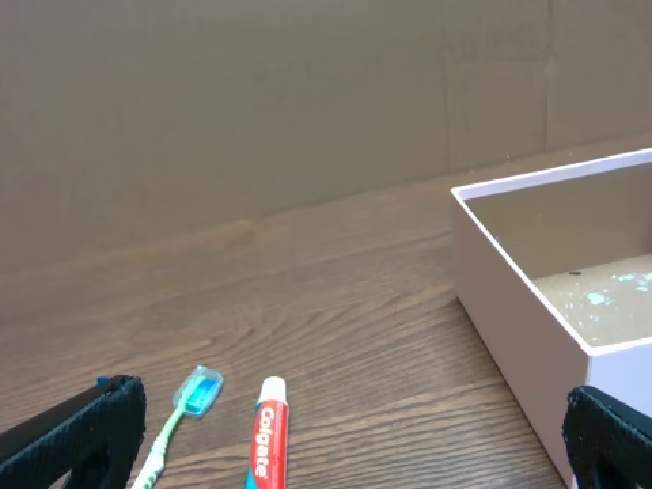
1. Depth-wise, point column 481, row 239 or point column 644, row 190: which comes first?
point column 481, row 239
2. Which of point column 215, row 116 and point column 300, row 344 is at the greater distance from the camera?
point column 215, row 116
3. For point column 307, row 125 and point column 457, row 231, whose distance to the camera is larger?
point column 307, row 125
